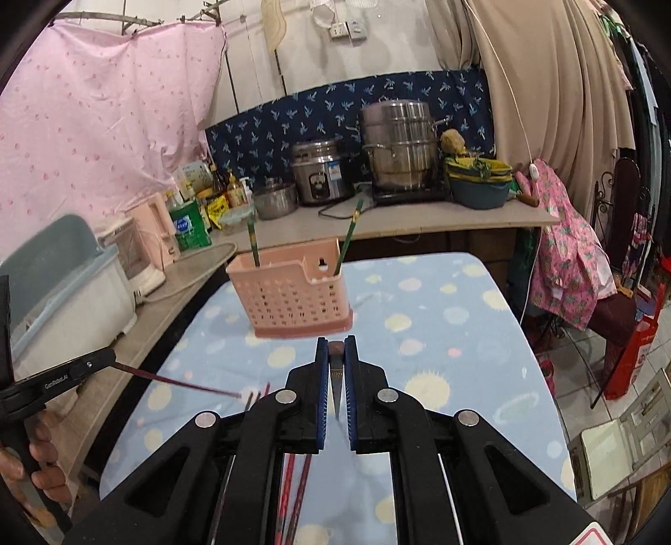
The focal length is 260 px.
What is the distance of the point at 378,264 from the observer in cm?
61.0

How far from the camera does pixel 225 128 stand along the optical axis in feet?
3.584

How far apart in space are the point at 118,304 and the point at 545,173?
1.459 metres

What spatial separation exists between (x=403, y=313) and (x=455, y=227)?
0.371 meters

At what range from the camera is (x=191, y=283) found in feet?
1.889

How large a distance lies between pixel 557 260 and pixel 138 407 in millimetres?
1232

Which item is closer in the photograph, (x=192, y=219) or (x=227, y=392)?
(x=227, y=392)

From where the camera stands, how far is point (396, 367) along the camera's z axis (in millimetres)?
351

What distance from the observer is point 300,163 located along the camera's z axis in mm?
927

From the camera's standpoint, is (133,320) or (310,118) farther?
(310,118)

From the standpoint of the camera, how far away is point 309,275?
1.499 feet

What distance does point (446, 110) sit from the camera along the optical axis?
3.036 ft

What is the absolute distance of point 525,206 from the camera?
2.345ft

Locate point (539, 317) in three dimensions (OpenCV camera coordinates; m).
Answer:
(0.962, 0.167, 0.951)

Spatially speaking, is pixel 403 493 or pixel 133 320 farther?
pixel 133 320

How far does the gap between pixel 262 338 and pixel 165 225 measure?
55.0 centimetres

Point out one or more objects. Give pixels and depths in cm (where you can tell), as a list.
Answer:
- metal utensil (336, 369)
- pink holder (289, 289): 40.3 cm

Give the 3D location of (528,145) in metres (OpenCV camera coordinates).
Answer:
(0.789, -0.563, 0.745)
